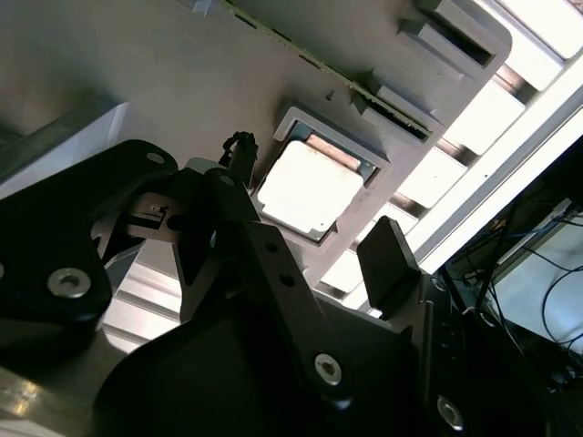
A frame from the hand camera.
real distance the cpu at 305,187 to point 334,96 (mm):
45
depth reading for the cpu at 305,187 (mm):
179
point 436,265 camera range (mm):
235
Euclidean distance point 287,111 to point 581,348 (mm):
1779
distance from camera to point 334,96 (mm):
170
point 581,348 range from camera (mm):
1400
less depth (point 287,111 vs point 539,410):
point 539,410
